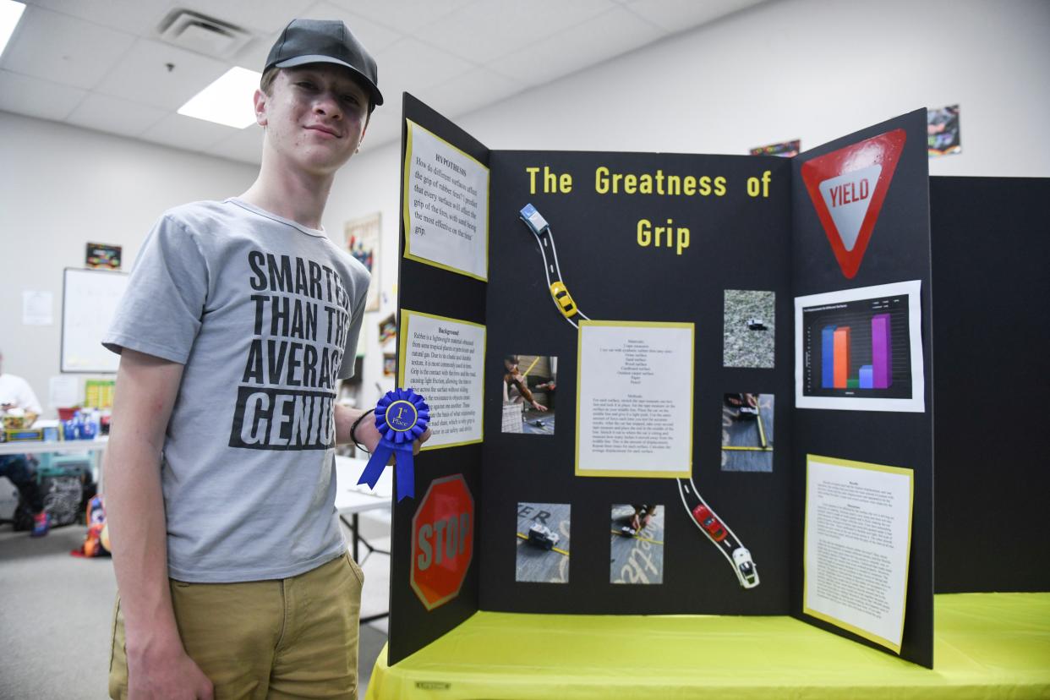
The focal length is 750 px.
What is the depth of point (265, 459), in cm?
109.8
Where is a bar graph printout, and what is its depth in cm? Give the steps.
Position in the image: (860, 350)
Edges: (795, 370), (919, 330)
Apparent span = √((919 − 795)² + (370 − 330)²) = 130 px
Real span ≈ 24.9 cm
Distance = focal length × real span / apparent span = 750 × 24.9 / 130 = 143.7 cm
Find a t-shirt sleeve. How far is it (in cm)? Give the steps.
Position in the image: (163, 296)
Edges: (147, 353), (183, 224)
Apparent span = √((183 − 147)² + (353 − 224)²) = 134 px
Real span ≈ 18.5 cm
Distance = focal length × real span / apparent span = 750 × 18.5 / 134 = 103.5 cm
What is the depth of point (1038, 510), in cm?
166.5
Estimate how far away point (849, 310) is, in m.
1.463
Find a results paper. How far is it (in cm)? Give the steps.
Position in the image: (634, 399)
Edges: (633, 475), (637, 322)
Apparent span = √((637 − 633)² + (475 − 322)²) = 153 px
Real span ≈ 31.3 cm
Distance = focal length × real span / apparent span = 750 × 31.3 / 153 = 153.4 cm
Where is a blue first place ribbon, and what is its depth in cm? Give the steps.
Position in the image: (397, 439)
Edges: (397, 499), (407, 390)
Apparent span = √((407 − 397)² + (499 − 390)²) = 109 px
Real span ≈ 17.2 cm
Distance = focal length × real span / apparent span = 750 × 17.2 / 109 = 118.3 cm
